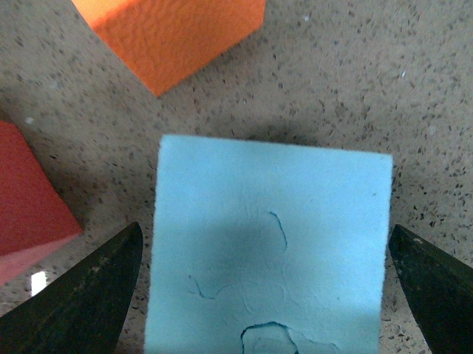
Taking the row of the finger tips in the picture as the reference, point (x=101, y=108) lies above it.
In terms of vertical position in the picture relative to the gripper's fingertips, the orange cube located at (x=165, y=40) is further up.
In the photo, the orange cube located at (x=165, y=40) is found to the left of the gripper.
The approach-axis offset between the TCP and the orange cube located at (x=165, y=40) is 1.1 inches.
